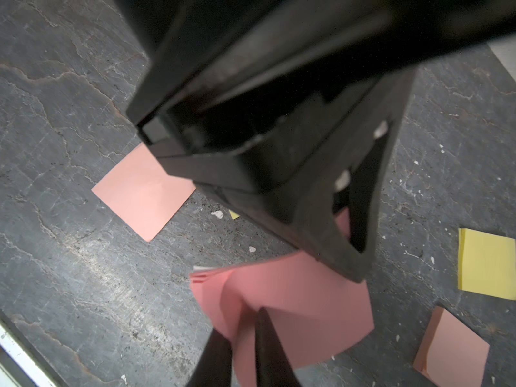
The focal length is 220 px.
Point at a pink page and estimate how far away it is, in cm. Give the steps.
Position in the image: (145, 195)
Edges: (117, 164), (173, 215)
Apparent span = √((173 - 117)² + (215 - 164)²) = 76 px
True span ≈ 7.4 cm
Distance from the camera = focal length · true span / apparent span = 220 · 7.4 / 76 = 21.4 cm
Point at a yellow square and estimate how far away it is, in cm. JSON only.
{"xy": [487, 252], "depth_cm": 29.2}
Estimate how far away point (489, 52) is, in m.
0.359
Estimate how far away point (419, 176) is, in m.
0.299
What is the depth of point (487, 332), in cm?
29.1
